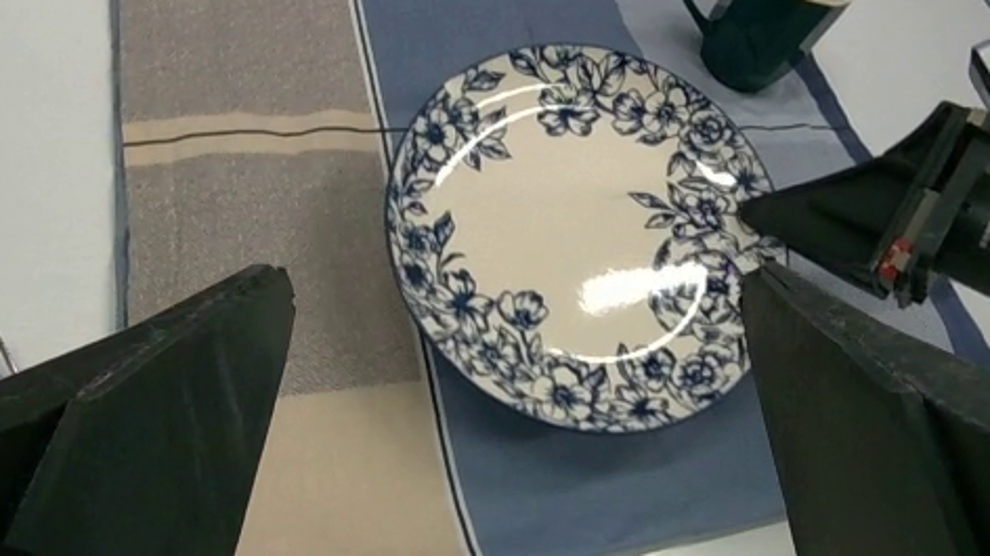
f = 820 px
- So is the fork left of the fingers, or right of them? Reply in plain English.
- Left, that's it.
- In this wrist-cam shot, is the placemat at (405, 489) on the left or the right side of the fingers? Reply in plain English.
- It's left for the placemat.
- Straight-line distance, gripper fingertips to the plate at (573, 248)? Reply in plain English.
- 11.2 in from the fingertips.
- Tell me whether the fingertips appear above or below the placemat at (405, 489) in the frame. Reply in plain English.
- The fingertips appear above the placemat at (405, 489) in the frame.
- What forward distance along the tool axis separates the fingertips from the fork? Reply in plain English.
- Approx. 3.8 in.
